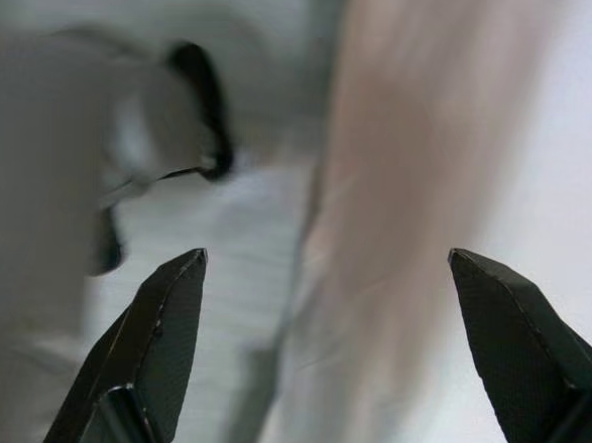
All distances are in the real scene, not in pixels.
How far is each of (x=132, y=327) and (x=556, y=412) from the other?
0.08 meters

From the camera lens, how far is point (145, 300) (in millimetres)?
82

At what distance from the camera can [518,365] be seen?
0.08 metres

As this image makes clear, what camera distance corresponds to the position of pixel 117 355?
2.79 inches

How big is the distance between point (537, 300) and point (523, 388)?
0.055 ft

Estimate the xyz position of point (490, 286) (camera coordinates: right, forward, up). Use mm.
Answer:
(41, 87, -14)

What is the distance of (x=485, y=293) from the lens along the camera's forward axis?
0.292 ft

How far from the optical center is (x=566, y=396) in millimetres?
72

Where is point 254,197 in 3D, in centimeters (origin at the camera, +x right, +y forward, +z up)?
(-5.7, 56.5, 3.3)

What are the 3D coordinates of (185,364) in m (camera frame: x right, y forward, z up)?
(-0.025, 0.093, -0.032)

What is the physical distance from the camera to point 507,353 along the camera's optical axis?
8.3cm

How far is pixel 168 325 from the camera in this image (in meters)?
0.08

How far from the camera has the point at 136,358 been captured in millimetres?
70

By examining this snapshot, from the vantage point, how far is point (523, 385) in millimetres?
78
